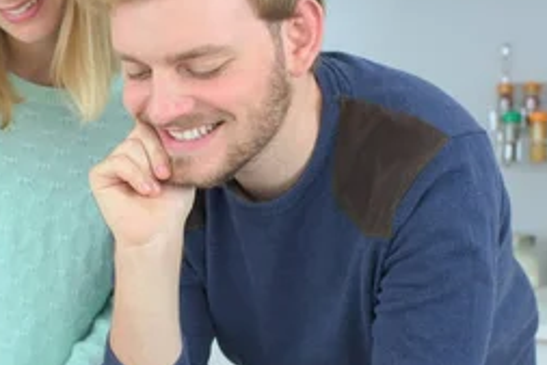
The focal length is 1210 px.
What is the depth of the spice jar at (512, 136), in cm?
293.8
